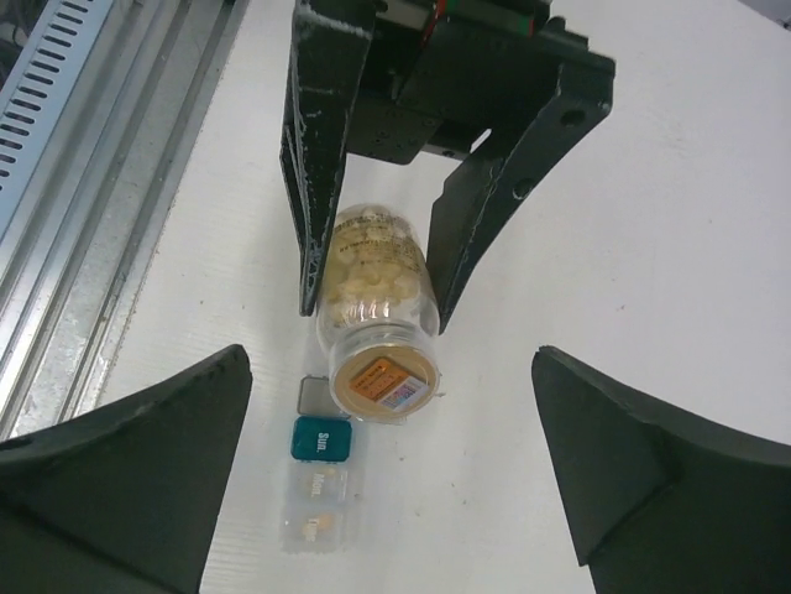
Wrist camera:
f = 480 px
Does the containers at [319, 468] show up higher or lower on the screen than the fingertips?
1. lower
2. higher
1
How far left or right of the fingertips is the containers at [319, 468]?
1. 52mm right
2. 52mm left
2
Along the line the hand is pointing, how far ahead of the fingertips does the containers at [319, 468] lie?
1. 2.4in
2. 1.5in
2
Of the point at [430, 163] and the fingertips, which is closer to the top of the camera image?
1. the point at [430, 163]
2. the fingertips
1
